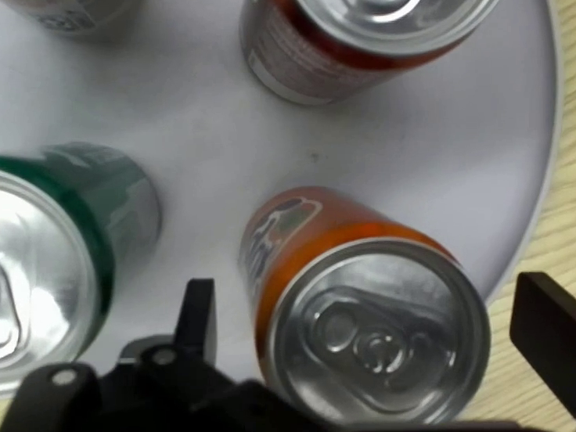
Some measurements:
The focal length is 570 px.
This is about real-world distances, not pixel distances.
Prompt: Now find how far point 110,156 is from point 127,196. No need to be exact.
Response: About 4 cm.

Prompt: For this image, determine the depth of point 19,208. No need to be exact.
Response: Maybe 12 cm.

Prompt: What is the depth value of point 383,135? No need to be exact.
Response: About 24 cm.

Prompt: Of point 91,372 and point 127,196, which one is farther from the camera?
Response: Point 127,196 is the farther one.

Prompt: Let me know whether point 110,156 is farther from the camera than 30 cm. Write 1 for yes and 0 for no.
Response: 0

